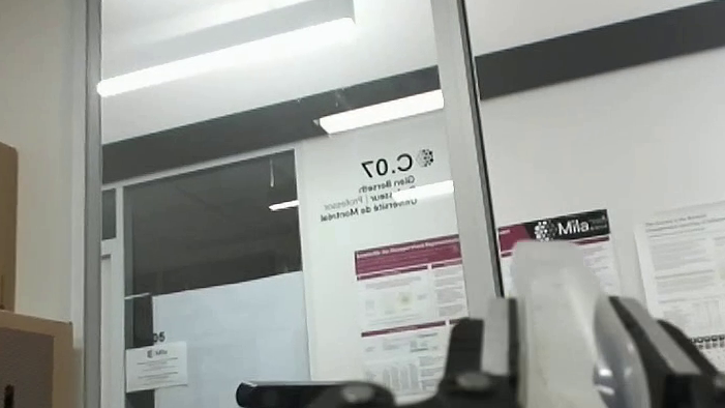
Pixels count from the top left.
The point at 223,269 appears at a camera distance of 11 feet.
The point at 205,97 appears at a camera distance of 11 feet.
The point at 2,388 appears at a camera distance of 6 feet.
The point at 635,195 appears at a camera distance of 9 feet.
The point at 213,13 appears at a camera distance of 10 feet.
